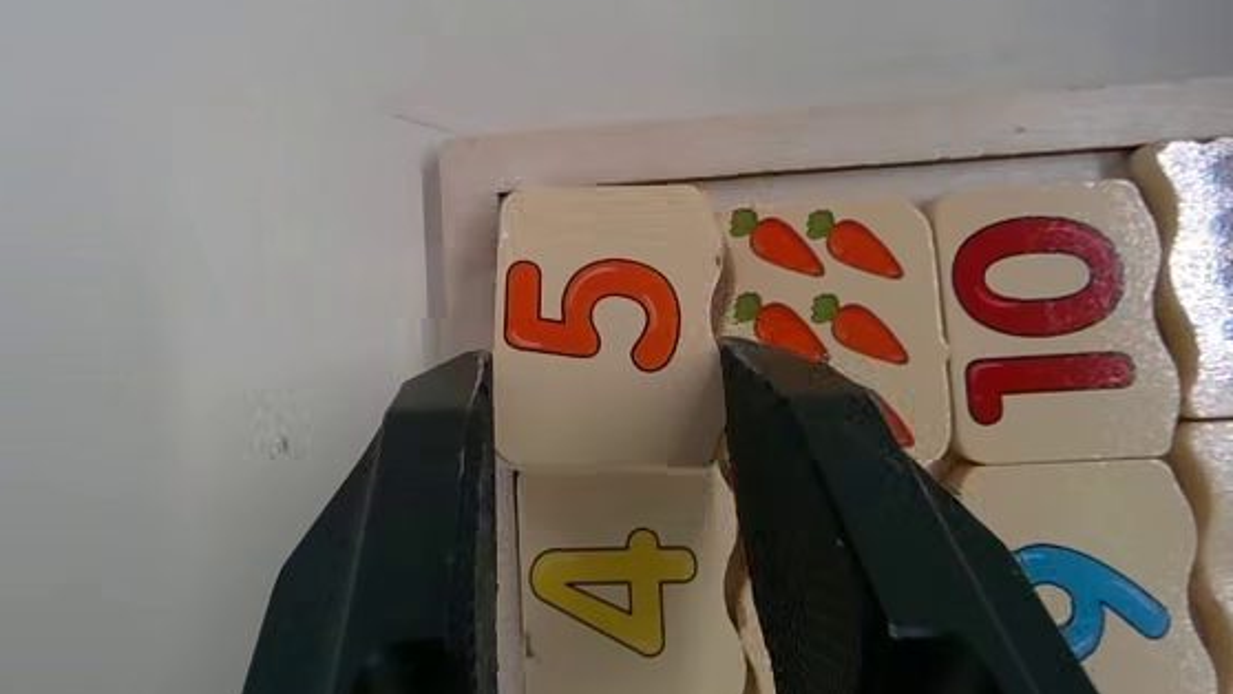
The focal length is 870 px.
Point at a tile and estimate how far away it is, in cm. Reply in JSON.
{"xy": [1063, 370], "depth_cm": 11.0}
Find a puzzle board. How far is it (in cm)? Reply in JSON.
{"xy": [979, 259], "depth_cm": 11.2}
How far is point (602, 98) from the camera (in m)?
0.124
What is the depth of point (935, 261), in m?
0.113
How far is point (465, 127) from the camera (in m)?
0.125
